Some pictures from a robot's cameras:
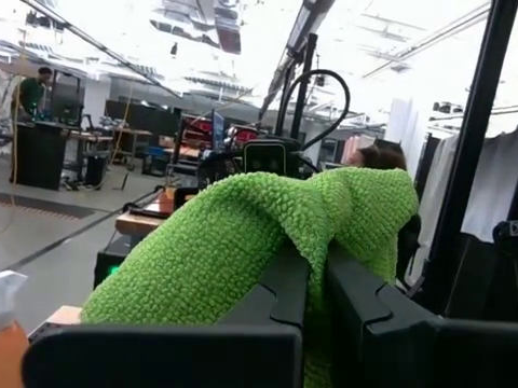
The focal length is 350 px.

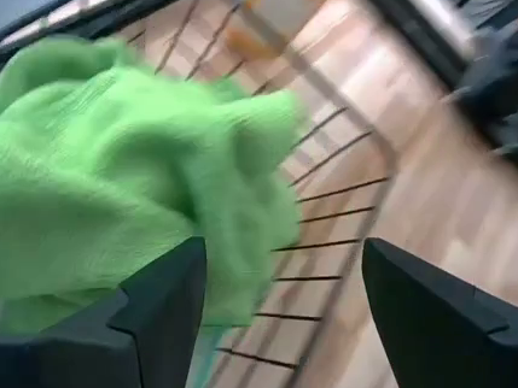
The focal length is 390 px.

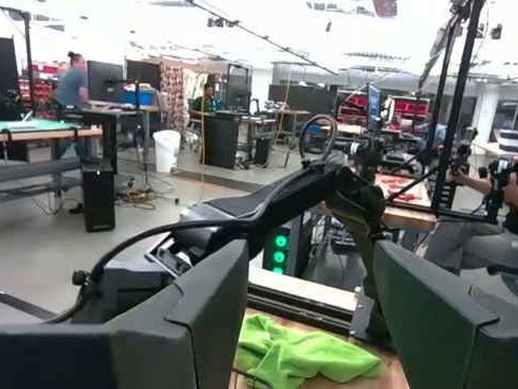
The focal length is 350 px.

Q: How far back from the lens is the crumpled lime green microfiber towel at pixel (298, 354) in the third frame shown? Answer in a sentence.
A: The depth is 61.0 centimetres.
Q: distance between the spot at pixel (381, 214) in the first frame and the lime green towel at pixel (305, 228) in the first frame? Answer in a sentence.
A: My estimate is 3.0 centimetres.
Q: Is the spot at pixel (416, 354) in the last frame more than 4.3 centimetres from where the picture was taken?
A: Yes
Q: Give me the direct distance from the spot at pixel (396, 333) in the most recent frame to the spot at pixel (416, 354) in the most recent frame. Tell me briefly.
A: roughly 0.9 centimetres
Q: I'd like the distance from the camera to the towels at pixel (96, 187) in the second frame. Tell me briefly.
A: Roughly 13.8 centimetres.
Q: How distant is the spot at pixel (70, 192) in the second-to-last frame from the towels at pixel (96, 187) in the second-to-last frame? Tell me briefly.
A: Just about 0.8 centimetres.
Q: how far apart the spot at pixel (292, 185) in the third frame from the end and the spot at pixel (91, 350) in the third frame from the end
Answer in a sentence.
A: I'd say 7.0 centimetres.
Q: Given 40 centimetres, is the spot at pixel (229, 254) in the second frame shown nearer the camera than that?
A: Yes
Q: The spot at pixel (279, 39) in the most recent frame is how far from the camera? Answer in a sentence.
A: I'd estimate 544.0 centimetres.
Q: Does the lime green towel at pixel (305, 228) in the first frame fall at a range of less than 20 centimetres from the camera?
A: Yes
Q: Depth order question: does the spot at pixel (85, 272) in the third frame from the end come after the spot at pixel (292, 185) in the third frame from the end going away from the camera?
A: Yes
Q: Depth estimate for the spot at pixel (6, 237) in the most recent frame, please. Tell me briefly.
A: 307.0 centimetres or so.
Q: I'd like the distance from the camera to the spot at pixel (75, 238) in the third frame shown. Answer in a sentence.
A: I'd say 317.6 centimetres.
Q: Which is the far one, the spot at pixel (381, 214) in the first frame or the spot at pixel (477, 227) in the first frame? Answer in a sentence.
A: It would be the spot at pixel (477, 227) in the first frame.
